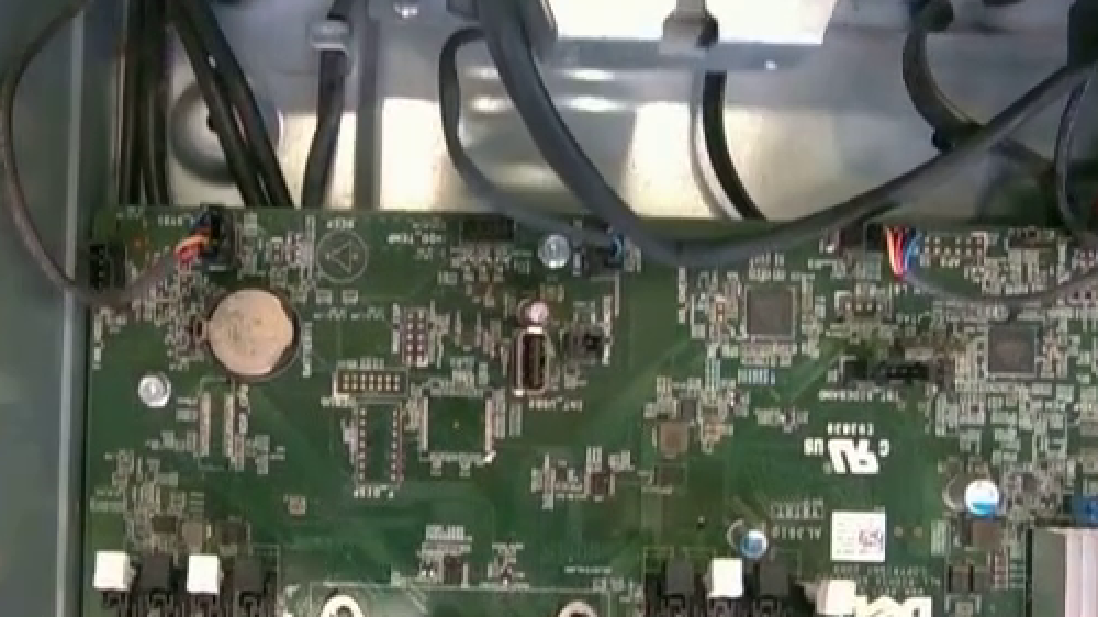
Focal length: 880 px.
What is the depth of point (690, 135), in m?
0.220
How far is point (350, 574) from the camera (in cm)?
20.7
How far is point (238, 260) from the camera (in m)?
0.207
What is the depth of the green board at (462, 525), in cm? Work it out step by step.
Physical size ≈ 22.3 cm
Edges: (89, 503), (1023, 560)
Size in the image = √((1023 - 89)² + (560 - 503)²) = 936 px
Depth = focal length × physical size / size in the image = 880 × 22.3 / 936 = 21.0 cm
